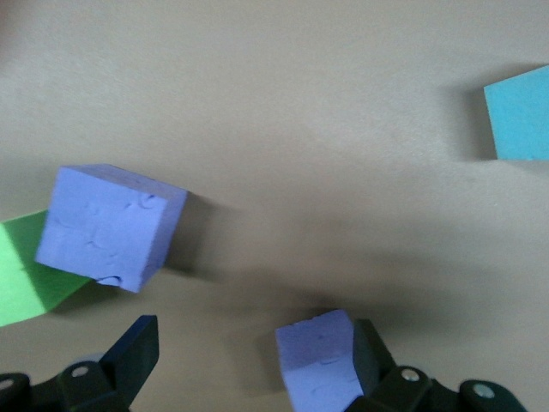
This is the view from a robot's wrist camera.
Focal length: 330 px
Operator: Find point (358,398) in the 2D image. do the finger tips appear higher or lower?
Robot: In the 2D image, the finger tips appear higher than point (358,398).
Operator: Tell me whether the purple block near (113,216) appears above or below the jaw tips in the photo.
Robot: The purple block near (113,216) appears above the jaw tips in the photo.
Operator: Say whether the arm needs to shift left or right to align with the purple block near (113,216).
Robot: Hmm, left.
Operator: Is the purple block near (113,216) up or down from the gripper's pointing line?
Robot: Move up.
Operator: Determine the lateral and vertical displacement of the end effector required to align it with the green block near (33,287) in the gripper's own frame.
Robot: You'd go 132 millimetres left and 14 millimetres up.
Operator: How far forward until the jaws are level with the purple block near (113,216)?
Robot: That'd be 30 millimetres.
